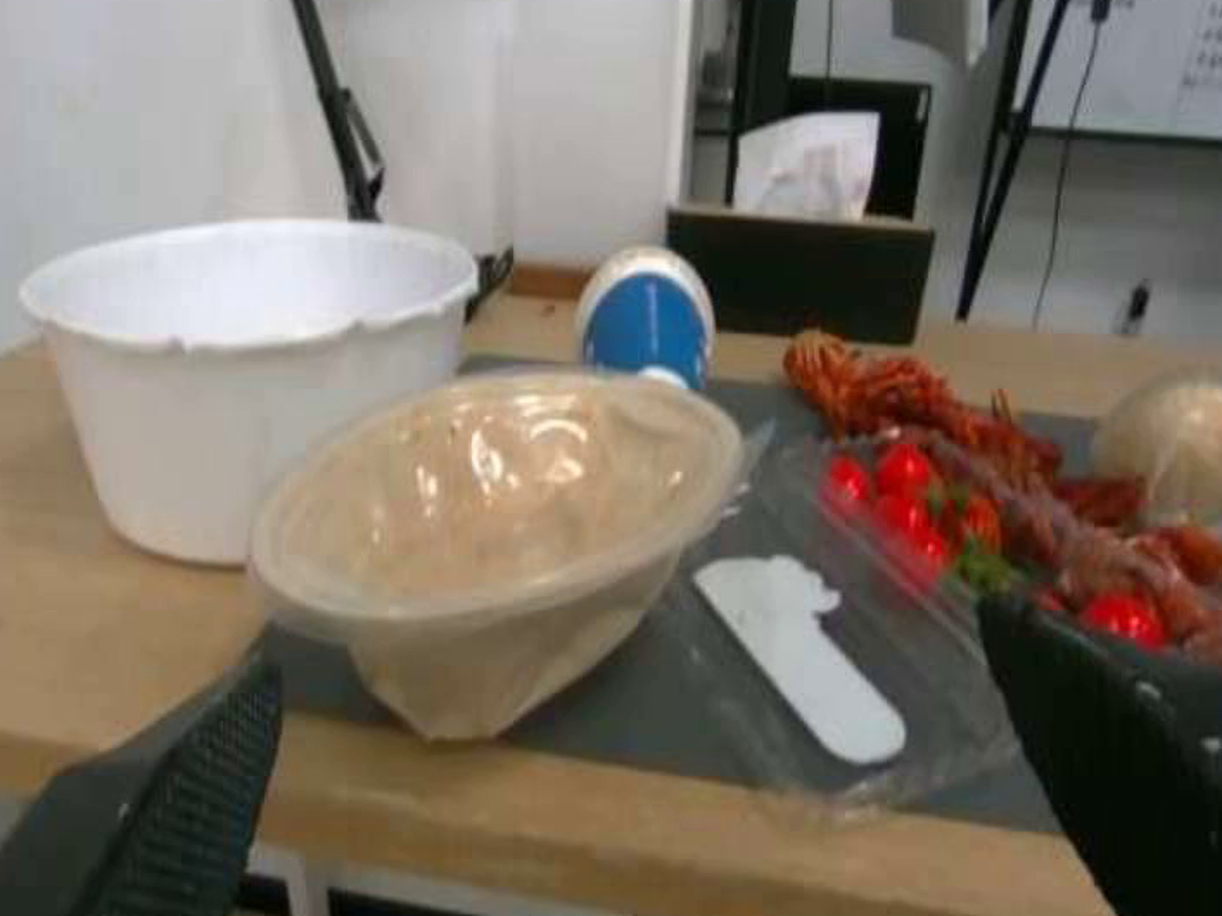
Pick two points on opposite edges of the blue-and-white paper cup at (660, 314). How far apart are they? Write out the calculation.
Physical span ≈ 8.3 cm
Edge pixels: (581, 296), (714, 327)
Apparent span = sqrt((714 - 581)^2 + (327 - 296)^2) = 137 px
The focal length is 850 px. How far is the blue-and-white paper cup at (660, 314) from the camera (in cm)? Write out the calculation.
Depth = focal length * physical span / apparent span = 850 * 8.3 / 137 = 51.5 cm
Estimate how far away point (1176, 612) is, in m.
0.35
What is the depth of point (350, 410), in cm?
38.2
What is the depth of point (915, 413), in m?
0.54
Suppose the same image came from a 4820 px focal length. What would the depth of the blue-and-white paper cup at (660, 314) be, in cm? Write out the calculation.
Depth = focal length * physical span / apparent span = 4820 * 8.3 / 137 = 292.0 cm
